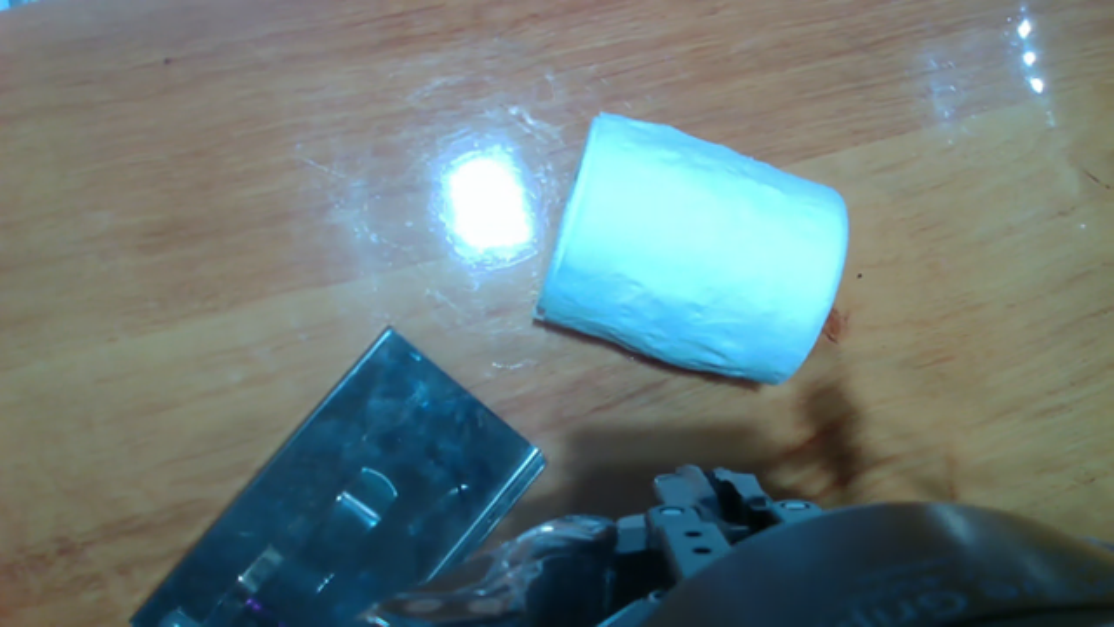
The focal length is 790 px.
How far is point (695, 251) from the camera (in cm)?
30.4
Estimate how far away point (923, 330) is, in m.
0.399
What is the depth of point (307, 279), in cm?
38.0
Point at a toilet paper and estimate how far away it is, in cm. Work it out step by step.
Pixel: (702, 251)
Opposite edges: (565, 210), (833, 299)
Size in the image = √((833 - 565)² + (299 - 210)²) = 282 px
Real size ≈ 11.0 cm
Distance from the camera = focal length × real size / size in the image = 790 × 11.0 / 282 = 30.8 cm
